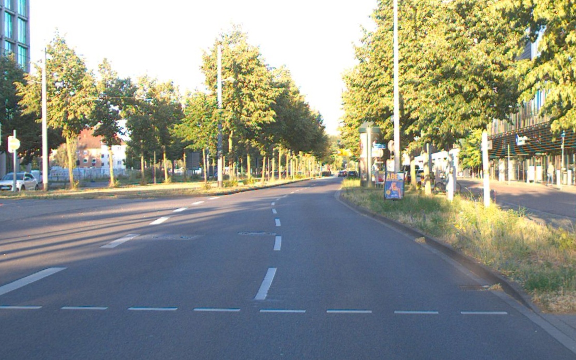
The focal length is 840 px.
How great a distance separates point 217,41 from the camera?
59686 millimetres

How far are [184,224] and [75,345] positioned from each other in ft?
47.1

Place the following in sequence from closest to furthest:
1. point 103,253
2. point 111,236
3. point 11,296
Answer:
point 11,296 → point 103,253 → point 111,236

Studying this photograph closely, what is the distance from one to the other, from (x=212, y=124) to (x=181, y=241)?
31969 millimetres

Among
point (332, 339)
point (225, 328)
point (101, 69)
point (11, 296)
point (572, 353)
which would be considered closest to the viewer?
point (572, 353)

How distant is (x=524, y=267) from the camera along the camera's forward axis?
37.1 ft

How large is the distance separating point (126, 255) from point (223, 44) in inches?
1765

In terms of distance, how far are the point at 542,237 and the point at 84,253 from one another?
810cm

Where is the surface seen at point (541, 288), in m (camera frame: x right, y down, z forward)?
(2.90, 1.19, 9.45)

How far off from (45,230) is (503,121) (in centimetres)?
1151

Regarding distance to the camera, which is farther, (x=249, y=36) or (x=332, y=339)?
(x=249, y=36)

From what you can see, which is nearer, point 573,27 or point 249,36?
point 573,27

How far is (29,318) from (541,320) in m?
5.12

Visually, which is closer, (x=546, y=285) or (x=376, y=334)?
(x=376, y=334)

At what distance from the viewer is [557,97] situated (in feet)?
35.8

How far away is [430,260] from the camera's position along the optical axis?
45.1 ft

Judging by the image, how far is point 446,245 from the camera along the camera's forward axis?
15.0m

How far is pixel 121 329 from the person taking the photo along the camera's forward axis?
812 centimetres

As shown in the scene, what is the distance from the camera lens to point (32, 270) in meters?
12.6

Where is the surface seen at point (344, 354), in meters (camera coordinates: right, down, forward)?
(0.47, 1.38, 7.03)

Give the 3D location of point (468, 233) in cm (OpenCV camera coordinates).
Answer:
(317, 90, 1455)

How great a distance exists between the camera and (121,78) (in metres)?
70.4

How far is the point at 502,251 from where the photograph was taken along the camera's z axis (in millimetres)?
13287
